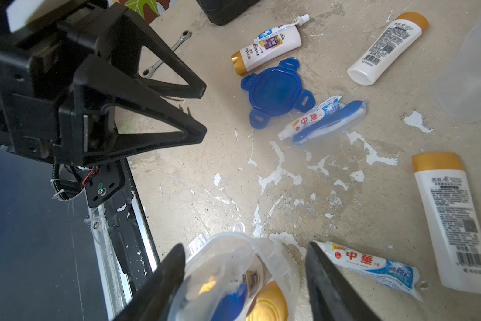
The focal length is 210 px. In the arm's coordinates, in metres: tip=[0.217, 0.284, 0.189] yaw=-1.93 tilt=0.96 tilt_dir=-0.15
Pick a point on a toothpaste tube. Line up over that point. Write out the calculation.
Toothpaste tube: at (328, 107)
Spot straight below the gripper: (263, 253)
Error right in the image ≈ 0.074 m
Error up in the image ≈ 0.167 m
Image right, in the arm's axes = (cos(yaw), sin(yaw)) = (cos(-1.93), sin(-1.93)) = (-0.352, -0.936)
Image up, in the arm's axes = (-sin(yaw), cos(yaw)) = (0.936, -0.352)
Move = error right · image right + error up · image up = 0.074 · (-0.352, -0.936) + 0.167 · (0.936, -0.352) = (0.130, -0.128) m
Goal = tip + move = (0.217, 0.284) + (0.130, -0.128) = (0.347, 0.156) m
Distance to move = √(0.130² + (-0.128)²) = 0.182 m
Lined up to begin with (within 0.02 m)? 0.182 ≥ 0.02, so no
